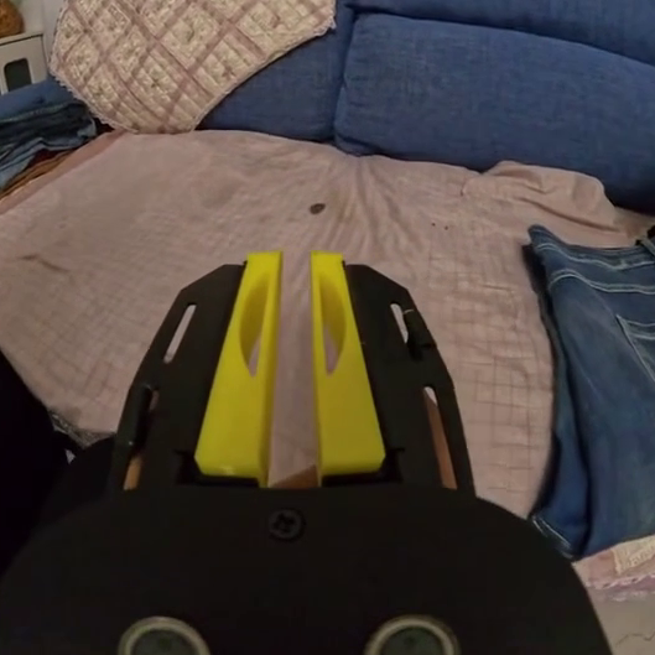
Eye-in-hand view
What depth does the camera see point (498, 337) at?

about 18.0 inches

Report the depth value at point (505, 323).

about 18.6 inches

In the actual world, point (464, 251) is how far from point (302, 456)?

about 17.5 inches

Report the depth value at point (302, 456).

about 13.9 inches

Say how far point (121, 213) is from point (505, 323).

about 30.2 inches

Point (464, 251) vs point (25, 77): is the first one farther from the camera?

no

